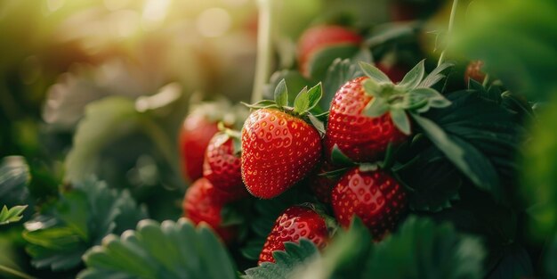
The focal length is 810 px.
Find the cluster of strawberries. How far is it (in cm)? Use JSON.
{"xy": [311, 149], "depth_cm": 33.0}
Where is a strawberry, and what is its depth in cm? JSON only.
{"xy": [378, 110], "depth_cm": 31.0}
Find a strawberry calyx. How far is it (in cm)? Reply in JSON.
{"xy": [403, 94], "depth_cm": 31.3}
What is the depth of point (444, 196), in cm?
31.3
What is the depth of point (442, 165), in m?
0.314
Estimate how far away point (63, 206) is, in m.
0.372
